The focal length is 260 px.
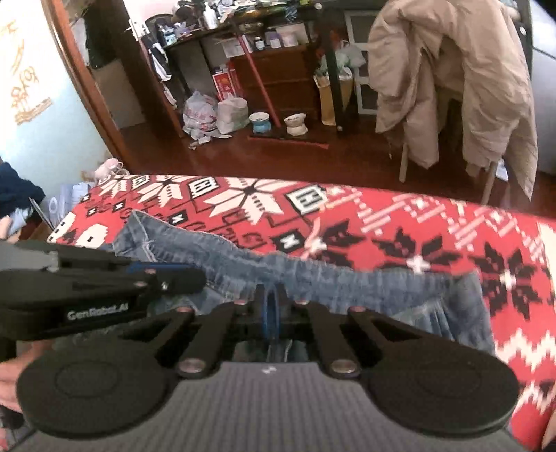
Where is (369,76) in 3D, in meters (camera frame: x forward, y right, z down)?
(0.628, 0.302, -0.449)

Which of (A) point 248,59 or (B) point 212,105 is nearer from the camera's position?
(A) point 248,59

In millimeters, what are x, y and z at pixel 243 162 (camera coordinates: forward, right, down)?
(1338, -130, -348)

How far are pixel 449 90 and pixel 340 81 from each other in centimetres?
66.8

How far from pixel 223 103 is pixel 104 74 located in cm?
193.2

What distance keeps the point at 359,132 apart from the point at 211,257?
1305 mm

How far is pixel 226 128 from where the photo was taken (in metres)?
1.59

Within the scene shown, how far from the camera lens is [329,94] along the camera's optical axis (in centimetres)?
120.8

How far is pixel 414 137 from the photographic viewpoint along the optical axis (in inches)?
27.74

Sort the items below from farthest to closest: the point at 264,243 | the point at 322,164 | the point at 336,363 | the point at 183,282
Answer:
the point at 322,164, the point at 264,243, the point at 183,282, the point at 336,363

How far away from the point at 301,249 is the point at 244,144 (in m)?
1.38

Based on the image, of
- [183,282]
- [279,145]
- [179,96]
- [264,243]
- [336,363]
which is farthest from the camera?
[179,96]

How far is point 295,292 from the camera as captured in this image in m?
0.17

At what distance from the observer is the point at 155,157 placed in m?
1.72

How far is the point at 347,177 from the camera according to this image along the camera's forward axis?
103.7cm

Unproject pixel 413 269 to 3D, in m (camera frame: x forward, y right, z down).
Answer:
(0.161, 0.103, 0.030)

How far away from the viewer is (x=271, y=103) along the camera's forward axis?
4.615 feet

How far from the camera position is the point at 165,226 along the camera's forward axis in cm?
25.0

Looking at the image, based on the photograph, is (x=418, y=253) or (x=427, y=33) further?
(x=427, y=33)

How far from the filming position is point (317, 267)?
0.18m

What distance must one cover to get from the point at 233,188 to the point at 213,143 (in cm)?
144.4

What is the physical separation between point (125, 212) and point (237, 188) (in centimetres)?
16.3

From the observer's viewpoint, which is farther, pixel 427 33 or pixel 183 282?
pixel 427 33
